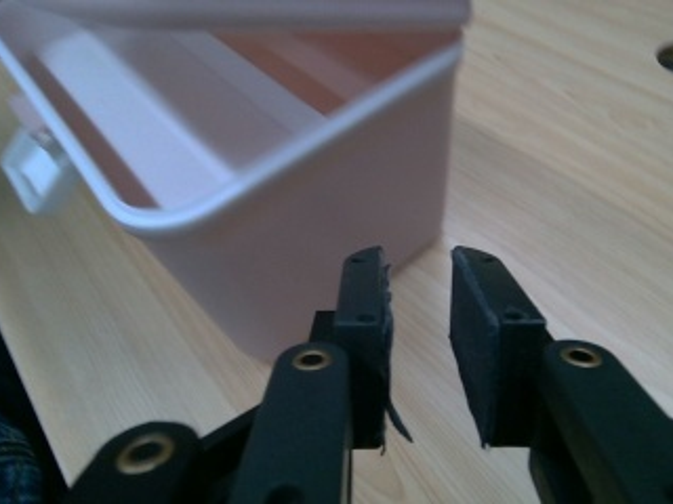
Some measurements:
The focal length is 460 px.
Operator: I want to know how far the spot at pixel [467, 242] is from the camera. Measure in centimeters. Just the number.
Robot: 28.1
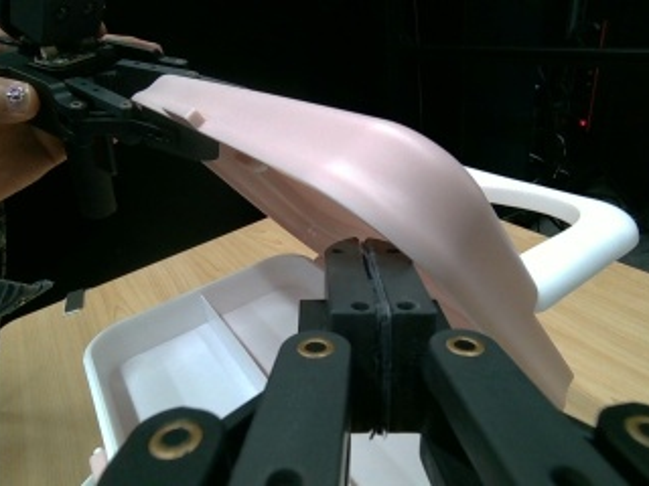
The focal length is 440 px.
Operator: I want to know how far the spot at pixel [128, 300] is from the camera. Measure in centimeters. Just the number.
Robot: 54.5
